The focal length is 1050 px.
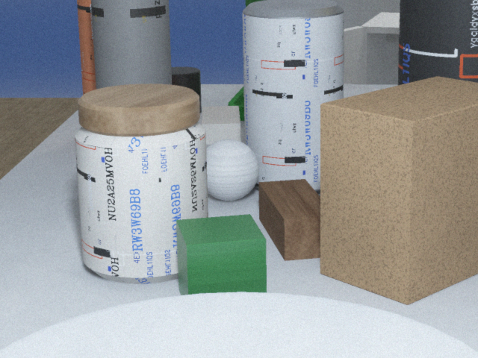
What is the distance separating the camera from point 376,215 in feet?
1.71

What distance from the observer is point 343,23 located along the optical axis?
0.68m

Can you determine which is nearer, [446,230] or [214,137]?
[446,230]

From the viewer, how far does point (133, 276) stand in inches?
21.42

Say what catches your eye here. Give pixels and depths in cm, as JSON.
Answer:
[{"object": "block", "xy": [291, 218], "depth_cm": 57.5}, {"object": "box", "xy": [401, 188], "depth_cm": 50.4}]

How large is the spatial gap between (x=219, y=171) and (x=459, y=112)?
7.64 inches

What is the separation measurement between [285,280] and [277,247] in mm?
46

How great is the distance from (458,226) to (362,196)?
0.172 ft

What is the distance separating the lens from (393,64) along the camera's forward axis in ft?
7.24

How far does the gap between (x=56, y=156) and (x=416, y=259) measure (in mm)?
369

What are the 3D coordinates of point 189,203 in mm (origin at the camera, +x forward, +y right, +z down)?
(545, -26, 13)

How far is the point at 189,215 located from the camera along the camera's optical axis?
1.793ft

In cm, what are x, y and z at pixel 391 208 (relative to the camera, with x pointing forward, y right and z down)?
(51.2, 7.4, 1.4)

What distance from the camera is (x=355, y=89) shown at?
2.773 feet

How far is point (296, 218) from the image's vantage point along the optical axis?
57.4 centimetres

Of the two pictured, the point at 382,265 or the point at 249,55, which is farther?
the point at 249,55

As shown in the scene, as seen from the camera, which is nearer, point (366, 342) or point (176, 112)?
point (366, 342)

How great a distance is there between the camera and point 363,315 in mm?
458
